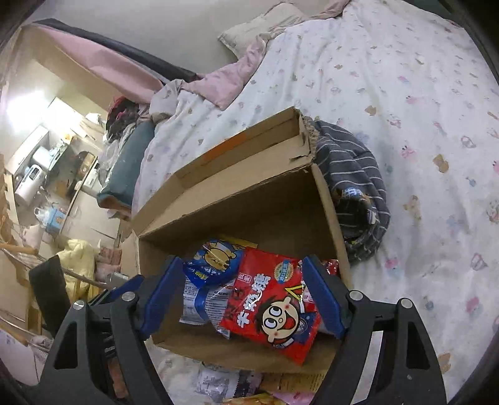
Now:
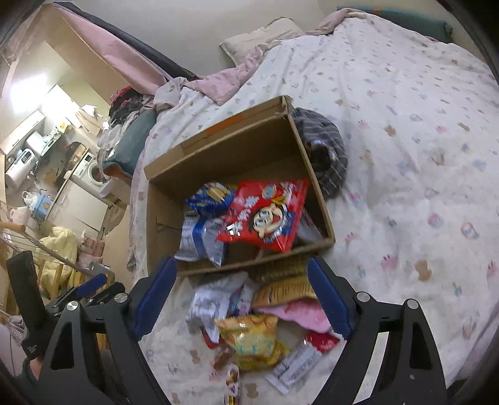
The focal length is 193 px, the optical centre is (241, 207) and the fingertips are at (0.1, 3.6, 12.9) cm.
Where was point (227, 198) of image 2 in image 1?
[233, 263]
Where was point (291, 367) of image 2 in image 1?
out of view
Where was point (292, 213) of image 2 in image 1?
[310, 313]
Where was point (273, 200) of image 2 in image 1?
[287, 290]
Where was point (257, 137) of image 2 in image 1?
[269, 190]
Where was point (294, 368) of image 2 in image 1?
out of view
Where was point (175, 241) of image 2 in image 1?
[177, 308]
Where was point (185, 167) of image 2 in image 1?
[176, 228]
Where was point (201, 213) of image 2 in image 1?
[200, 287]
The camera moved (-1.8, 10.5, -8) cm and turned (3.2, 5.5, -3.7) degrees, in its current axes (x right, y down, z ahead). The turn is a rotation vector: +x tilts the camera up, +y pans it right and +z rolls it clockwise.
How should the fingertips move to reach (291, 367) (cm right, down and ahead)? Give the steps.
Match in image 1: out of view, so can't triangulate
Depth by eye ~ 16.7 cm
Right of the camera ~ 6.1 cm
Down from the camera ~ 19.5 cm
From the fingertips = (right, down, depth) - fingertips = (6.1, 19.5, 16.7) - (0.1, 3.6, 12.9) = (6.0, 15.9, 3.8) cm
Would the fingertips close on that exact spot? no
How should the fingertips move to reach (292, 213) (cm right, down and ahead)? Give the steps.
Match in image 1: (310, 313)
Lens distortion: too large to triangulate
Depth by eye ~ 22.8 cm
Right of the camera = (x - centre x) * depth / focal length = (292 - 241) * 22.8 / 193 = 6.0 cm
Down from the camera = (y - centre y) * depth / focal length = (213 - 207) * 22.8 / 193 = 0.7 cm
From the fingertips = (right, down, depth) - fingertips = (6.0, 0.7, 22.8) - (0.1, 3.6, 12.9) = (5.9, -2.9, 9.9) cm
Would the fingertips close on that exact spot? no
